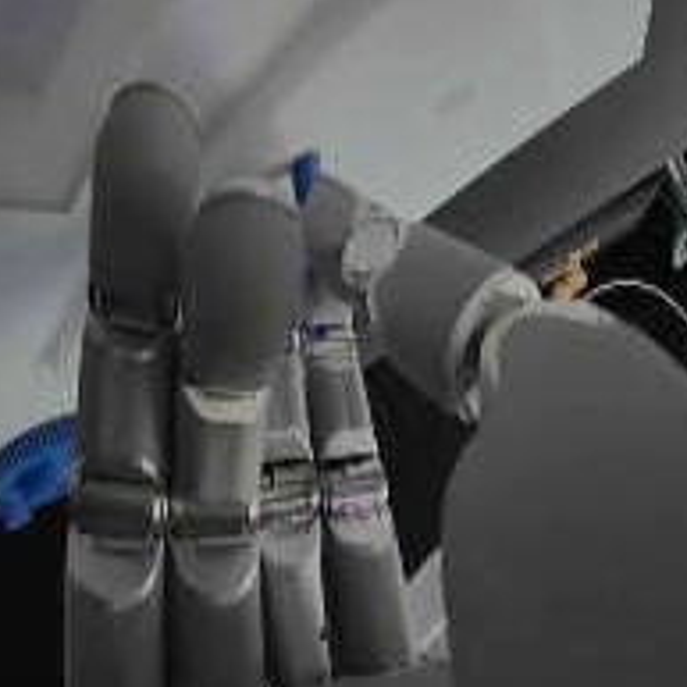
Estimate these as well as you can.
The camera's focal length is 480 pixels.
Input: How far off is pixel [425, 176] from whoever took this picture? Roughly is fine. Tell me briefly.
Output: 20 cm or so.
Input: Please verify whether the lens is less than 20 cm from pixel [649, 126].
Output: No.
Input: How far is pixel [1, 208] from me, looking through this camera? Roughly is fine. Tell me briefly.
Output: About 9 cm.
Input: How far away from the viewer does pixel [350, 144] sit? Roughly is fine. Tell me briefly.
Output: 14 cm from the camera.
Input: Say which is more distant from the camera: pixel [379, 186] or pixel [304, 16]. Tell me briefly.
Output: Pixel [379, 186].
Input: Tell me the distance from the viewpoint to pixel [596, 58]. Roughly is fine. Answer in a sentence.
Output: The depth is 17 cm.
